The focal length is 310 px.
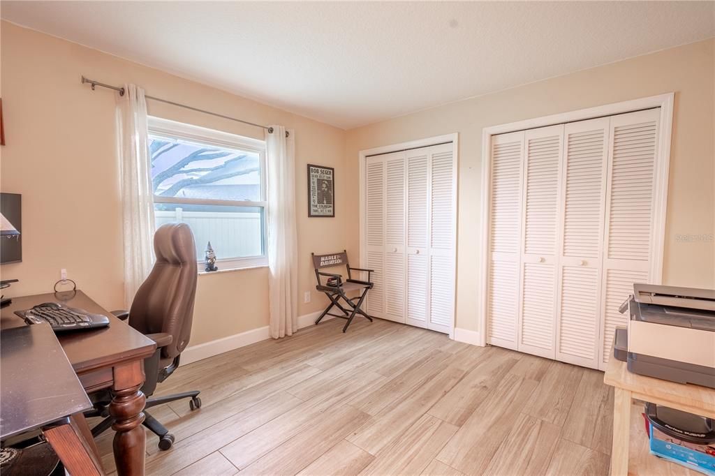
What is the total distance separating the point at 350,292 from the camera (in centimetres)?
424

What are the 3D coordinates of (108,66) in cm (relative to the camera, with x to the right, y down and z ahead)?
(-180, -124, 226)

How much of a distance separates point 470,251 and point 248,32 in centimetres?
261

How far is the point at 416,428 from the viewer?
1.88m

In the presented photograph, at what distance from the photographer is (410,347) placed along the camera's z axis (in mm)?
3104

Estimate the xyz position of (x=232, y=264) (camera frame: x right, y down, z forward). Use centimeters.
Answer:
(-123, 27, 308)

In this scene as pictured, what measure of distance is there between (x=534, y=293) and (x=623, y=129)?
1473 mm

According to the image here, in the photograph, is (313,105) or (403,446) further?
(313,105)

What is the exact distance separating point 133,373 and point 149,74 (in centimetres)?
235

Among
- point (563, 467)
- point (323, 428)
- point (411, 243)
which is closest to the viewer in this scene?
point (563, 467)

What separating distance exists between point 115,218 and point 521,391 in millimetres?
3248

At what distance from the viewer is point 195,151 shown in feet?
9.31

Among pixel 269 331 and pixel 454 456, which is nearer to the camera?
pixel 454 456

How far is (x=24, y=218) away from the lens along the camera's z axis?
76.7 inches

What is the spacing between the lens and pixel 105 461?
1.63 meters

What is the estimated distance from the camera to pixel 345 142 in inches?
164

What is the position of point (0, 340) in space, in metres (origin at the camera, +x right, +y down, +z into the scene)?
(-1.22, 0.35, 1.07)

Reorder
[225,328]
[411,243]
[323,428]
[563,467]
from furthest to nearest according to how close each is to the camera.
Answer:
[411,243]
[225,328]
[323,428]
[563,467]

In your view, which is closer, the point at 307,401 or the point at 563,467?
the point at 563,467

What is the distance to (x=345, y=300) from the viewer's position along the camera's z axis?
375 cm

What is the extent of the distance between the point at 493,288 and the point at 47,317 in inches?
125

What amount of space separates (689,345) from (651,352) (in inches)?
4.6

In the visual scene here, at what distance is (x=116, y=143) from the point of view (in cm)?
229
